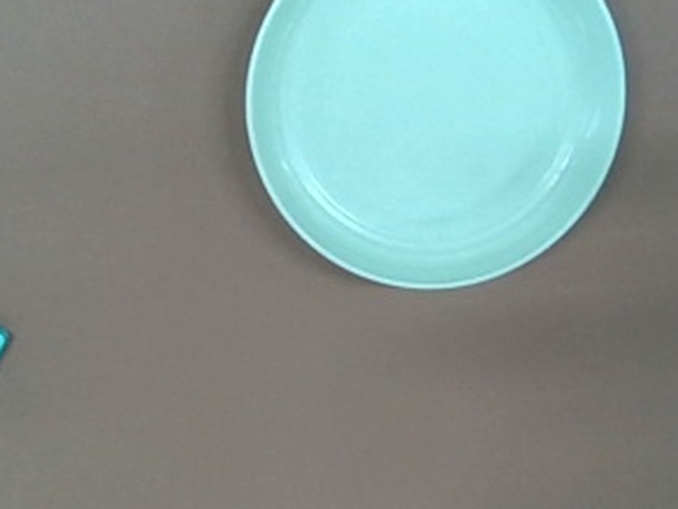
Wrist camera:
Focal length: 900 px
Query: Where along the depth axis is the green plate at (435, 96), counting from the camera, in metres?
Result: 0.492 metres.
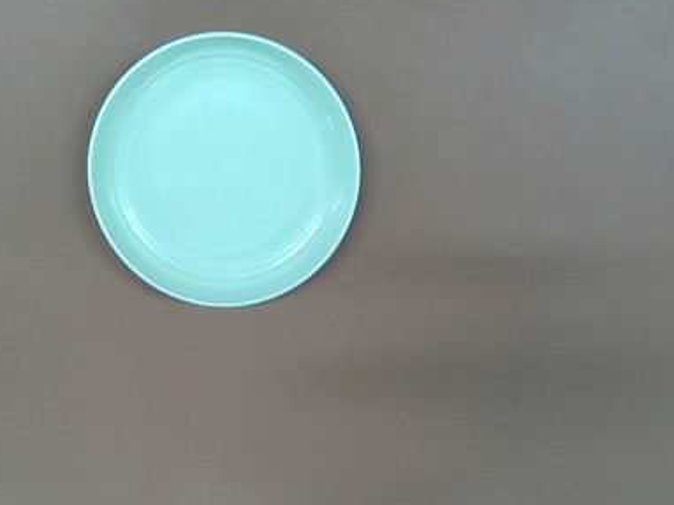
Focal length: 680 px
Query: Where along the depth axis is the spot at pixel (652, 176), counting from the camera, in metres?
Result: 0.573 metres.
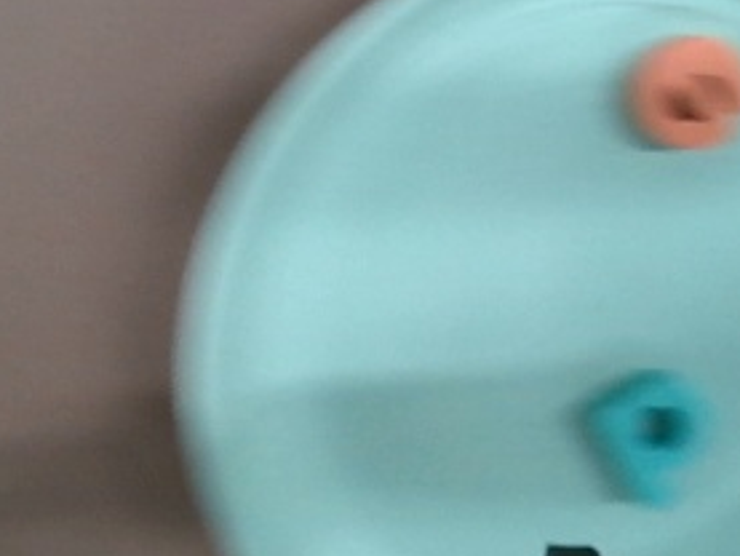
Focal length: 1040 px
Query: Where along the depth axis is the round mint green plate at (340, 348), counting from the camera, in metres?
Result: 0.242 metres.
